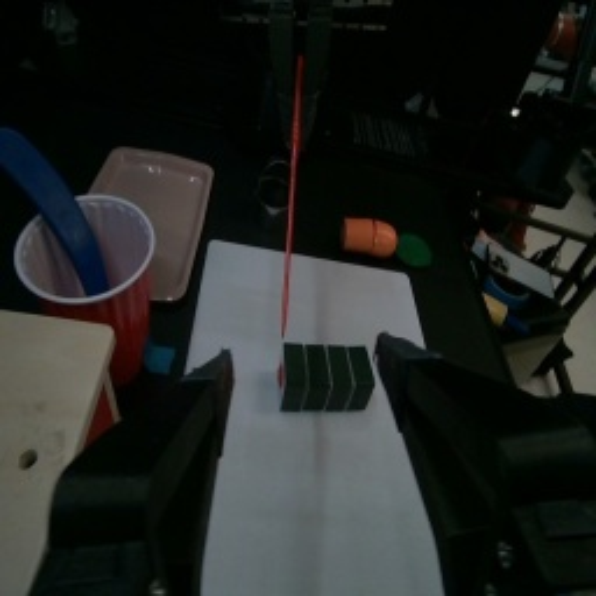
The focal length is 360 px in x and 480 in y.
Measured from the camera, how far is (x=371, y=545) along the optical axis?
300mm

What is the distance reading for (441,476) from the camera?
110 millimetres

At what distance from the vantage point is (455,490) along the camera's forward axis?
10.8 centimetres

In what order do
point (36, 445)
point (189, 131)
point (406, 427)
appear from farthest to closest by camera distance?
point (189, 131)
point (36, 445)
point (406, 427)

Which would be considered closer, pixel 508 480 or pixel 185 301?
pixel 508 480

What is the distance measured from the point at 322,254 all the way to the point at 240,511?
0.29 metres

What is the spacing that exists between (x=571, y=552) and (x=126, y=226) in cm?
34.2

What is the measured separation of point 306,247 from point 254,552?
1.028ft

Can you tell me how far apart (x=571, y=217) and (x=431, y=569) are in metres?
2.48

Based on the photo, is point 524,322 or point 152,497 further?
point 524,322

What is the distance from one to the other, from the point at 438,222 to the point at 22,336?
1.911 feet

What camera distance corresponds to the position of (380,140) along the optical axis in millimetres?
890

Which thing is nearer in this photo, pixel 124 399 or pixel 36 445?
pixel 36 445

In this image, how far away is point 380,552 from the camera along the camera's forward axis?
29.8cm

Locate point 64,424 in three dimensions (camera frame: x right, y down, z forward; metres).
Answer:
(-0.127, 0.051, 0.192)

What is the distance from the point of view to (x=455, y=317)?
0.49 m

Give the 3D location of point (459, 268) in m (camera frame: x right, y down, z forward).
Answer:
(0.247, -0.035, 0.551)

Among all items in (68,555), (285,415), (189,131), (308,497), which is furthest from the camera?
(189,131)

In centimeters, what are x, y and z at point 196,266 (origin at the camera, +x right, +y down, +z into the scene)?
(-13.0, -3.1, 45.3)

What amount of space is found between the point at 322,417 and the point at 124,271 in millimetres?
221

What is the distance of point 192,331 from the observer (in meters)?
0.39

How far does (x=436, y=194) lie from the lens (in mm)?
669

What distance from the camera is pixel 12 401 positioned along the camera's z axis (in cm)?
19.4
